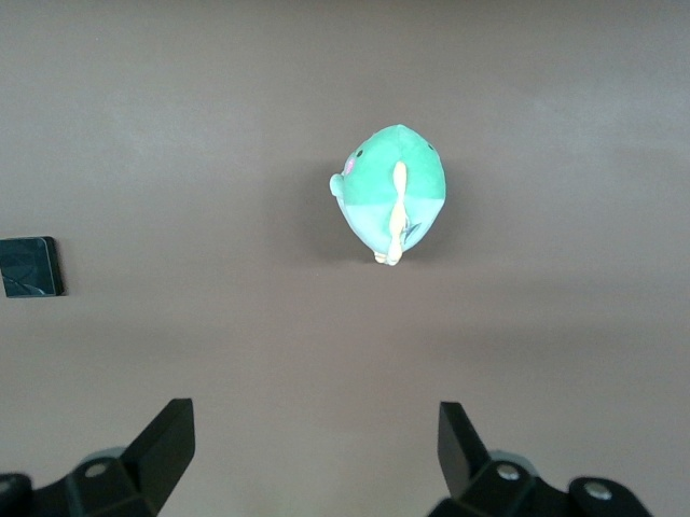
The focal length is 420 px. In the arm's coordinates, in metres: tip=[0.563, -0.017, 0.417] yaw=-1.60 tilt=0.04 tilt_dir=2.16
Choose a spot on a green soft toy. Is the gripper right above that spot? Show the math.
Green soft toy: at (389, 189)
Going straight down, the gripper lands at: (346, 261)
Offset right in the image ≈ 0.046 m
Offset up in the image ≈ 0.093 m
Image right, in the arm's axes = (cos(yaw), sin(yaw)) = (cos(-1.60), sin(-1.60)) = (-0.029, -1.000)
Image up, in the arm's axes = (-sin(yaw), cos(yaw)) = (1.000, -0.029)
Move = offset right · image right + offset up · image up = 0.046 · (-0.029, -1.000) + 0.093 · (1.000, -0.029) = (0.092, -0.049) m
Target = tip + move = (0.563, -0.017) + (0.092, -0.049) = (0.655, -0.066) m
Length of the move = √(0.092² + (-0.049)²) = 0.104 m
Lined up (within 0.02 m)? 0.104 ≥ 0.02, so no
